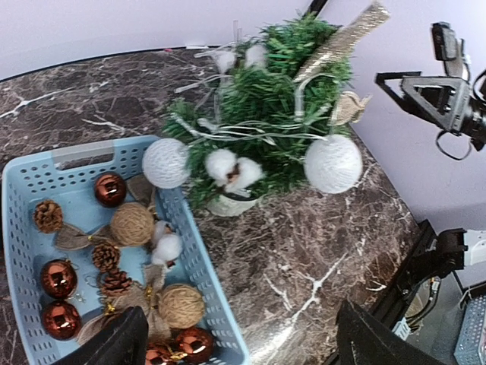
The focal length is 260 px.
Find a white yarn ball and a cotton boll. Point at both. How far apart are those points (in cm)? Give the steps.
White yarn ball: at (332, 166), depth: about 19.7 cm
Cotton boll: at (220, 163), depth: about 22.3 cm
Difference across the image: about 9.0 cm
Depth difference = 22.3 - 19.7 = 2.6 cm
Straight-line distance = sqrt(difference across the image^2 + depth difference^2) = sqrt(9.0^2 + 2.6^2) = 9.4 cm
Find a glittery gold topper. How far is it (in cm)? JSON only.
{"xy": [339, 45], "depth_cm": 16.2}
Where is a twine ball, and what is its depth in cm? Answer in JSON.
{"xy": [132, 222], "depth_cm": 28.2}
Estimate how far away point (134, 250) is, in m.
0.312
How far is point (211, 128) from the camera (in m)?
0.213
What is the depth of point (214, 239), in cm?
37.1
